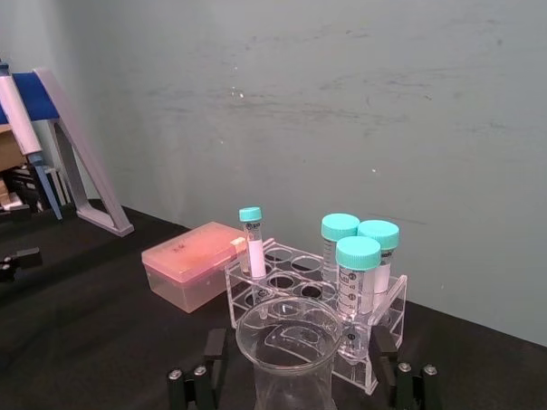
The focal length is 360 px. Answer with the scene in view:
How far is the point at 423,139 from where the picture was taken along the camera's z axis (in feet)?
1.98

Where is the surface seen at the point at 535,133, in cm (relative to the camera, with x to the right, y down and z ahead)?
(37.3, -10.2, 50.5)

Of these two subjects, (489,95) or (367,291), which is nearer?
(367,291)

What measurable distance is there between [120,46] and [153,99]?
0.18 m

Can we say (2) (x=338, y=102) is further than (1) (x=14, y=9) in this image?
No

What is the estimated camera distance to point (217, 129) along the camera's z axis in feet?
2.95

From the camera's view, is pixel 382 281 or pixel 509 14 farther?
pixel 509 14

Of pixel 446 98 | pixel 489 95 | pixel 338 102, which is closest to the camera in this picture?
pixel 489 95

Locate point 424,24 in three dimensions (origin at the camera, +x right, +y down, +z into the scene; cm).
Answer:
(23.0, -27.5, 54.5)

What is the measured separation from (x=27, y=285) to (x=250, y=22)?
61.9 cm

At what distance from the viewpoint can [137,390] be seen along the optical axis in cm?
31.1

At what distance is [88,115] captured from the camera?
1285 millimetres

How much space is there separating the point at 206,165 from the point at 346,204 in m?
0.42

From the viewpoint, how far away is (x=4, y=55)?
5.116ft

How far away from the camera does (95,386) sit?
31.7 cm

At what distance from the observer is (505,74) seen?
504mm

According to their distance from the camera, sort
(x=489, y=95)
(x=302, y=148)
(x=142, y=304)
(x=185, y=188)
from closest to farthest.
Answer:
(x=142, y=304)
(x=489, y=95)
(x=302, y=148)
(x=185, y=188)

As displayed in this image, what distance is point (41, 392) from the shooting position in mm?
315

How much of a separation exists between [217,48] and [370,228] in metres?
0.67

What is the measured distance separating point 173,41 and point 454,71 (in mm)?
660

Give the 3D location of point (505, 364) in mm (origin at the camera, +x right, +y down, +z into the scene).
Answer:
(205, 141, 310)

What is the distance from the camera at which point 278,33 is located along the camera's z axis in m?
0.70

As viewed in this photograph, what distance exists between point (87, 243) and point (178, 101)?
1.652 ft
